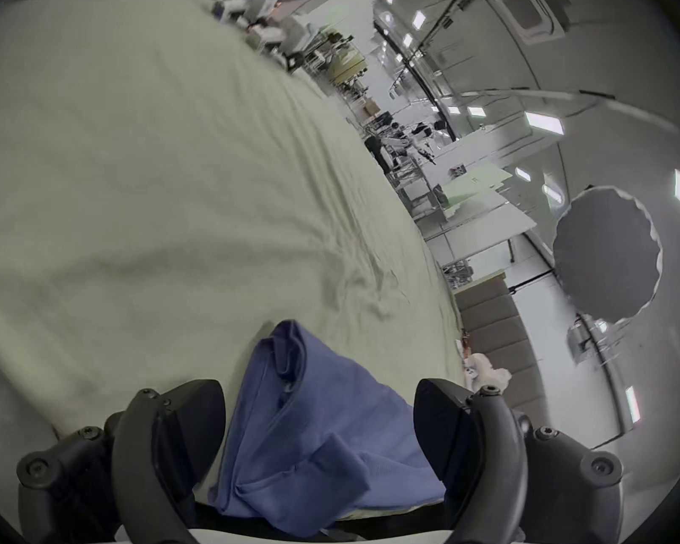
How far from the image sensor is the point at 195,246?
11.8cm

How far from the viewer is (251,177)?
0.188 metres

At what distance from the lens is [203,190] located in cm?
13.7

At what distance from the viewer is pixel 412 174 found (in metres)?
4.212

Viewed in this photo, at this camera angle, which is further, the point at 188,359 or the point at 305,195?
the point at 305,195

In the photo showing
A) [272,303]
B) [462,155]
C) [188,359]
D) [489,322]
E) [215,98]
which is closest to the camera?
[188,359]

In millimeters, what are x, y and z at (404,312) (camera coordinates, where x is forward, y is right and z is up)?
(401, 111, -69)

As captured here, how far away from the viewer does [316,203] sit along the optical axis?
0.276 meters

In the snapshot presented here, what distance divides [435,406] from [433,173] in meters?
6.115

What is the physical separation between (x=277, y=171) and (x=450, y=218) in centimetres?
412.1

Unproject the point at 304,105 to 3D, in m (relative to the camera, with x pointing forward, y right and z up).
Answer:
(0.453, -0.074, 0.376)

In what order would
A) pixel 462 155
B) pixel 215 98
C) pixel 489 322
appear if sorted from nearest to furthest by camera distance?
pixel 215 98 → pixel 489 322 → pixel 462 155

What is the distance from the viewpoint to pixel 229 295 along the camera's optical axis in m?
0.127

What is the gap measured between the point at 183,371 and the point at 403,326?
335 millimetres

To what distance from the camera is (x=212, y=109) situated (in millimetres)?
177

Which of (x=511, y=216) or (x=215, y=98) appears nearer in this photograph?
(x=215, y=98)

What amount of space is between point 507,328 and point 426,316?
2.821 ft

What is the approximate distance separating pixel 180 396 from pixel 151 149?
0.482 feet

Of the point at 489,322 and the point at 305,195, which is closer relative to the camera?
the point at 305,195

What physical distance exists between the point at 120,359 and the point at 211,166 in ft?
0.476

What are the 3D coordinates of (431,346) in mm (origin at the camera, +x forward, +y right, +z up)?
(490, 202, -162)

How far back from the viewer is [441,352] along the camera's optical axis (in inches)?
22.45

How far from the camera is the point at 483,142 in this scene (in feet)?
15.459
